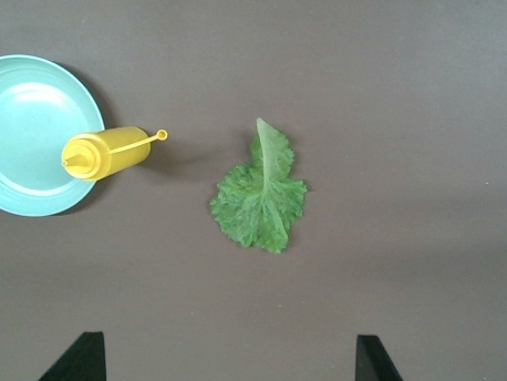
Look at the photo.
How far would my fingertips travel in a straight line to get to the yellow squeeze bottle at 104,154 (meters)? about 0.296 m
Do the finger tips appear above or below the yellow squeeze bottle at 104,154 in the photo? below
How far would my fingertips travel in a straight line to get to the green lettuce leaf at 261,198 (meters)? about 0.385 m
